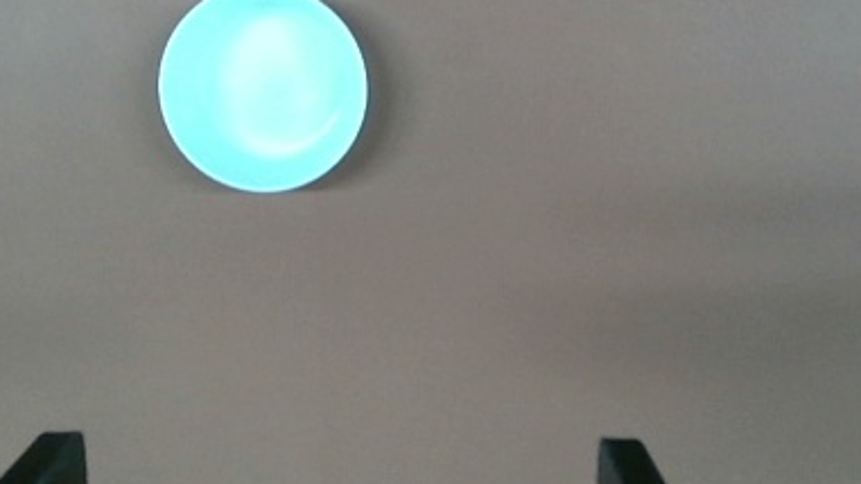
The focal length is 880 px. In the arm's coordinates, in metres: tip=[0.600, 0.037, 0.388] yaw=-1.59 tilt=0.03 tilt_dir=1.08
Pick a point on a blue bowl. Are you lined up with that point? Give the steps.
Blue bowl: at (263, 73)
Going straight down, the gripper lands at: (400, 170)
Error right in the picture ≈ -0.084 m
Error up in the picture ≈ 0.062 m
Picture right, in the arm's axes = (cos(yaw), sin(yaw)) = (cos(-1.59), sin(-1.59)) = (-0.019, -1.000)
Picture up, in the arm's axes = (-sin(yaw), cos(yaw)) = (1.000, -0.019)
Move = error right × picture right + error up × picture up = -0.084 × (-0.019, -1.000) + 0.062 × (1.000, -0.019) = (0.064, 0.083) m
New position = tip + move = (0.600, 0.037) + (0.064, 0.083) = (0.664, 0.120) m
Length of the move = √(0.064² + 0.083²) = 0.105 m
Lined up (within 0.02 m)? 0.105 ≥ 0.02, so no
